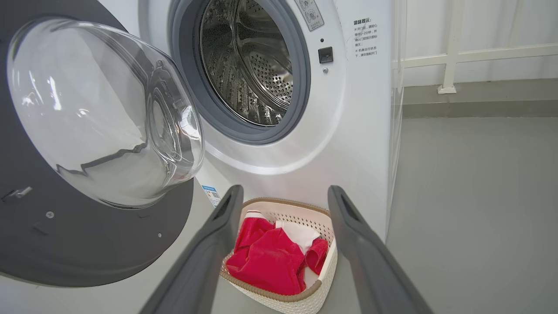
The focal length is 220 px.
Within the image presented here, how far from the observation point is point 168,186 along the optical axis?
0.346 meters

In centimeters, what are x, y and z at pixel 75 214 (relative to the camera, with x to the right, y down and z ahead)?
(-22.5, 6.6, 23.0)

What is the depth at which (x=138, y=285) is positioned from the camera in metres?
0.621

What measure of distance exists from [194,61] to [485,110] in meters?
1.108

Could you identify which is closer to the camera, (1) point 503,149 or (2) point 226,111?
(2) point 226,111

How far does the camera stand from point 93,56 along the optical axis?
0.271m

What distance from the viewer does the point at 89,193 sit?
0.250 metres

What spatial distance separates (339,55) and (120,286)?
2.800 feet

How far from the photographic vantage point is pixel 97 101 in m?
0.264

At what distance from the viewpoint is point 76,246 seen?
0.226 m

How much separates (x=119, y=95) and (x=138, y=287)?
23.84 inches

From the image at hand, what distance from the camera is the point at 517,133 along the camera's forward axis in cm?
72.2

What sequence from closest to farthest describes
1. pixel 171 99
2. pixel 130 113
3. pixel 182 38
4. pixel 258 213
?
pixel 130 113
pixel 171 99
pixel 182 38
pixel 258 213

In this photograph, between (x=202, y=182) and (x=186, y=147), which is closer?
(x=186, y=147)

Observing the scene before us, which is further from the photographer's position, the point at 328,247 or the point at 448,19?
the point at 448,19

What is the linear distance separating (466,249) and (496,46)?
2.991 feet

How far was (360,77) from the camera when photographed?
316 mm

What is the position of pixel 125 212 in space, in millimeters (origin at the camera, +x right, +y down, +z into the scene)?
(-212, 80, 295)

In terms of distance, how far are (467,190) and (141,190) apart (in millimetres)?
793

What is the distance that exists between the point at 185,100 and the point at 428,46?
108.4 cm

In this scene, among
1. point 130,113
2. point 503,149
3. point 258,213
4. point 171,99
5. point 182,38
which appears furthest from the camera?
point 503,149

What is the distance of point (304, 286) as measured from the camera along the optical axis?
0.459 metres

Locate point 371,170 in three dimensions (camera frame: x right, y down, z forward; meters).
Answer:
(0.173, 0.028, 0.395)
